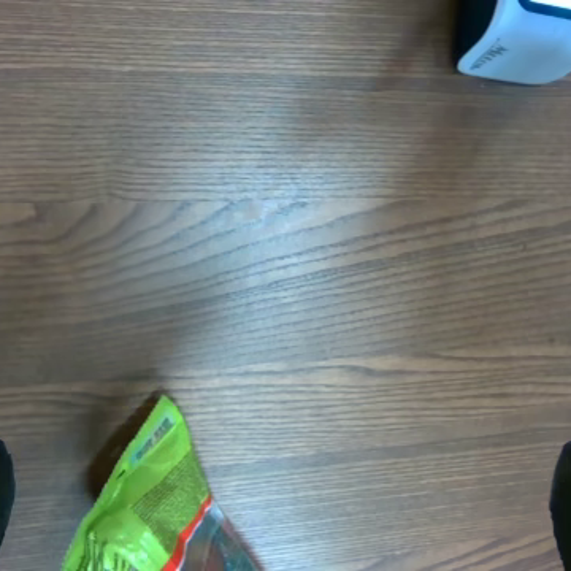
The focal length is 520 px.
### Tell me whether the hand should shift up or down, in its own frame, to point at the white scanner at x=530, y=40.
Up

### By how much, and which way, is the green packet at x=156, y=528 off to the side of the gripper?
Left by 7.2 cm

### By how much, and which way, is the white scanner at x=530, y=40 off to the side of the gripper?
Right by 17.2 cm

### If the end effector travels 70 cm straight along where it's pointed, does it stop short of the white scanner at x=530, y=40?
No

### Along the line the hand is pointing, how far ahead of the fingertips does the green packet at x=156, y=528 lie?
Approximately 14.1 cm

